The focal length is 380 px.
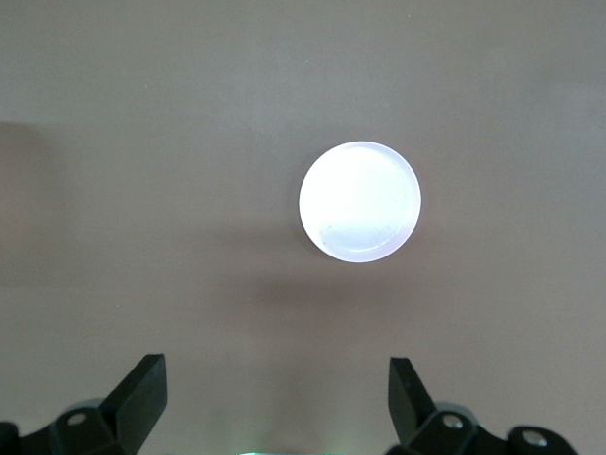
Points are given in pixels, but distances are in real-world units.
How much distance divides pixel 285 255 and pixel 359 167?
181 mm

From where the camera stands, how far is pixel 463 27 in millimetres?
548

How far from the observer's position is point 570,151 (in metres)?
0.58

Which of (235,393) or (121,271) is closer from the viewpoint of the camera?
(121,271)

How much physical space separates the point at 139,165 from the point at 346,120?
0.32m

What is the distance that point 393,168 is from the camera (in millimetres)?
579

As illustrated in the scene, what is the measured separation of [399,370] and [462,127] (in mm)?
527

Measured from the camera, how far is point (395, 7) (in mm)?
543

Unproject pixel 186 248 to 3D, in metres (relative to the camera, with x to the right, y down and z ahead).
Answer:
(-0.187, 0.033, 0.609)

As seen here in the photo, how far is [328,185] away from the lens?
0.59m

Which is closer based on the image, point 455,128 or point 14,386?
point 455,128

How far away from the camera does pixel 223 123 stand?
573mm

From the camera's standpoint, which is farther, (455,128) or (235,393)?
(235,393)

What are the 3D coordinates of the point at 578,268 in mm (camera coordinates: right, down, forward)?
(454, 68, 616)

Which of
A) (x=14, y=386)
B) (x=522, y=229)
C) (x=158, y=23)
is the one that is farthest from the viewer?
(x=14, y=386)

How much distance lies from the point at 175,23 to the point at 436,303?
0.59 metres

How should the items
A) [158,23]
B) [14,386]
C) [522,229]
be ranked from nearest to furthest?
[158,23], [522,229], [14,386]

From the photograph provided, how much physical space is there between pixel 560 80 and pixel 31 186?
2.704 feet

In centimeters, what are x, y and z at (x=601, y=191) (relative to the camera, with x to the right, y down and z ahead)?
(47.3, -5.8, 59.2)

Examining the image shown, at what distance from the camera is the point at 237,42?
0.55 metres

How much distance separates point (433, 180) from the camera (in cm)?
58.9

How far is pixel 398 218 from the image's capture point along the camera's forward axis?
0.60 meters

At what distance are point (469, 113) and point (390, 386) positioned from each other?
1.741 ft
